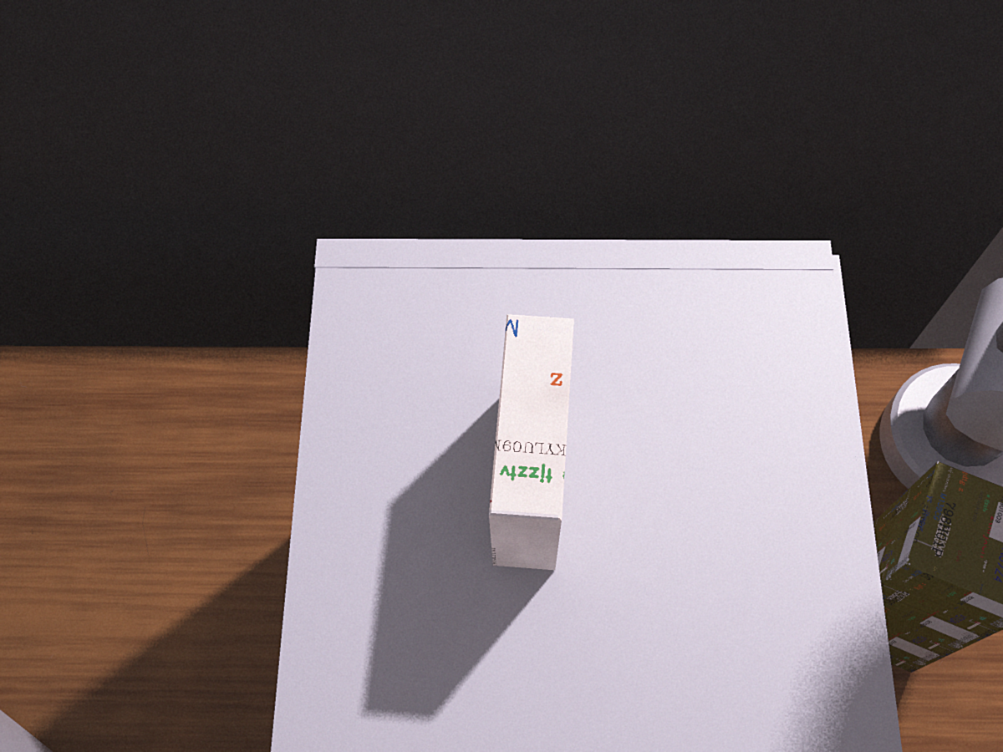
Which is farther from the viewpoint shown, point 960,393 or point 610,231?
point 610,231

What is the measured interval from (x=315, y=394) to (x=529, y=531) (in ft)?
0.460

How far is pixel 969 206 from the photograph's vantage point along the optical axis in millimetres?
904

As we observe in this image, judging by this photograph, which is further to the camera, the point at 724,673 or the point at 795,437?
the point at 795,437

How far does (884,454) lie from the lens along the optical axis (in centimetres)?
83.7

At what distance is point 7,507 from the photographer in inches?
32.89

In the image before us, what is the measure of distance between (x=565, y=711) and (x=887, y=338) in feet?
2.624

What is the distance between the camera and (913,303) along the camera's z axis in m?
1.062

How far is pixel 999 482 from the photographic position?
2.612 feet

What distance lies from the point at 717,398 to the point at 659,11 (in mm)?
312

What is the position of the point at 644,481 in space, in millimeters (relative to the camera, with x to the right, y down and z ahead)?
(64, 47, 488)

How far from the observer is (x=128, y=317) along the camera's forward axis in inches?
43.52

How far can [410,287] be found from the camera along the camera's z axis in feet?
1.736

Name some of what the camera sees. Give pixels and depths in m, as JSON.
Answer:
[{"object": "box", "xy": [941, 566], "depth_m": 0.606}]

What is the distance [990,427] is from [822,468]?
0.283 m

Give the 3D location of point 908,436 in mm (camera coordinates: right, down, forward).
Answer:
(302, 45, 811)

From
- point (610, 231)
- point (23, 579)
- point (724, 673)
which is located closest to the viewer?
point (724, 673)

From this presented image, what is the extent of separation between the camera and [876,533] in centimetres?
72.0
